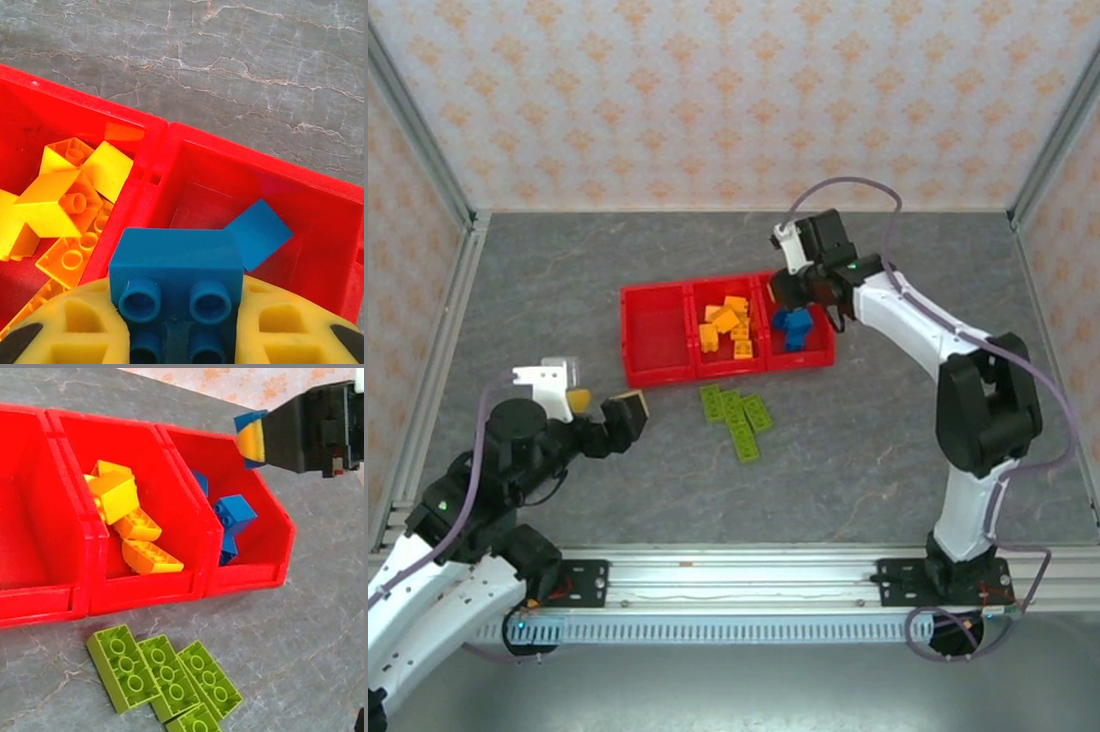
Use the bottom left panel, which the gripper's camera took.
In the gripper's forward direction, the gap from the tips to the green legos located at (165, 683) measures 20.9 cm.
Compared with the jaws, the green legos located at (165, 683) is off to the right.
